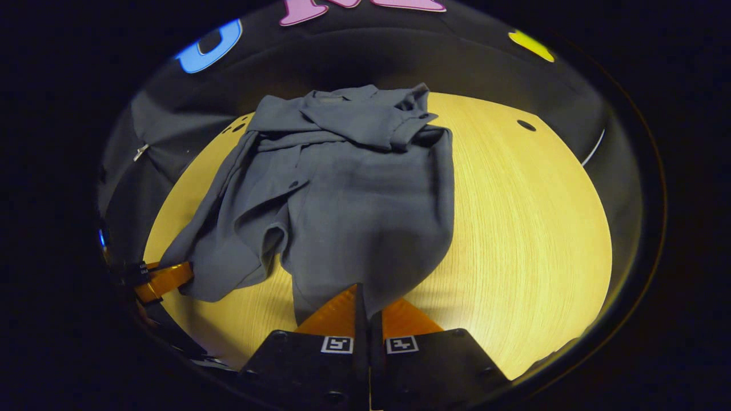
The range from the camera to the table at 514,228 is 16.3 centimeters.
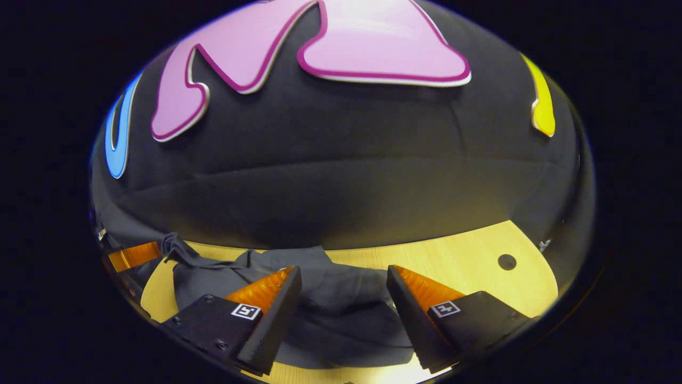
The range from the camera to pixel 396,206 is 24.1 centimeters.
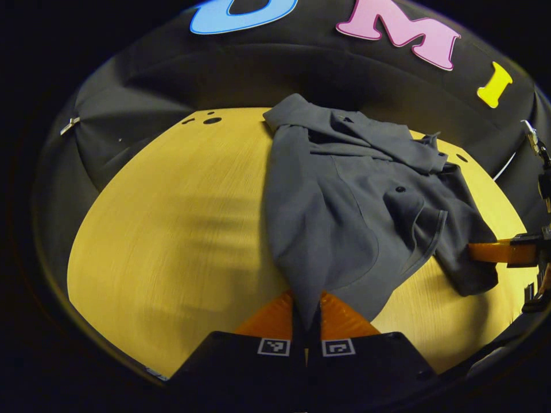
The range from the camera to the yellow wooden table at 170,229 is 20.5 centimeters.
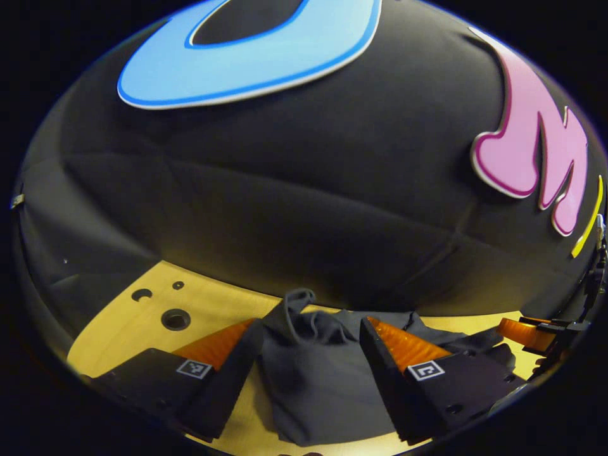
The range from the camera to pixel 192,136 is 16.6 centimeters.
